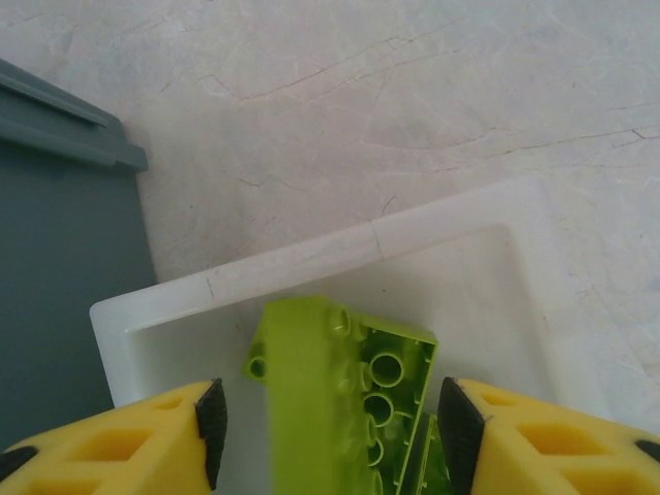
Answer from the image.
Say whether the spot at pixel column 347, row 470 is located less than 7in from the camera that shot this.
Yes.
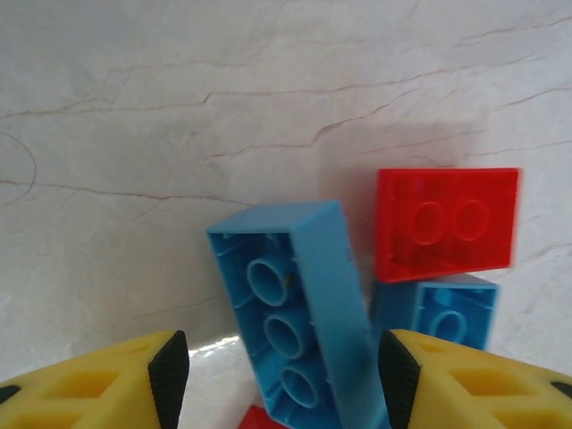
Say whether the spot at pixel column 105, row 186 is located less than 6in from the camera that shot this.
Yes.
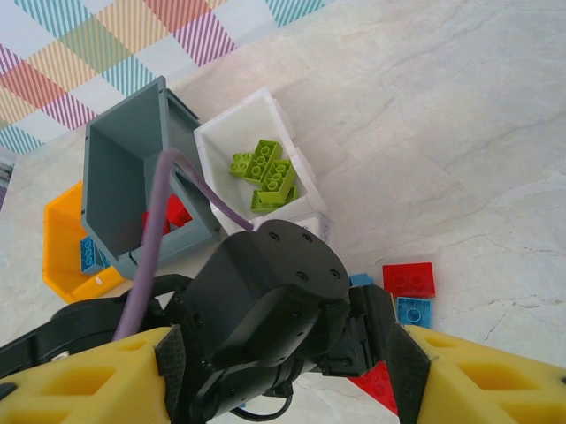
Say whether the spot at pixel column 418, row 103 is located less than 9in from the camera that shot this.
No.
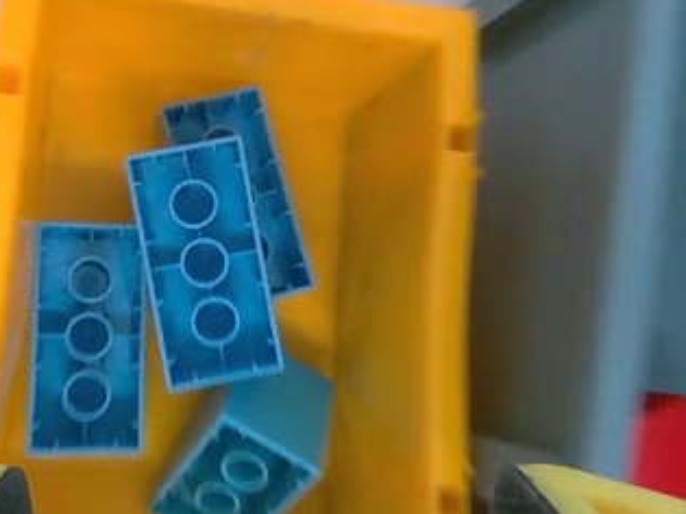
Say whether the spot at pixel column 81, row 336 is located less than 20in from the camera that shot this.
Yes.
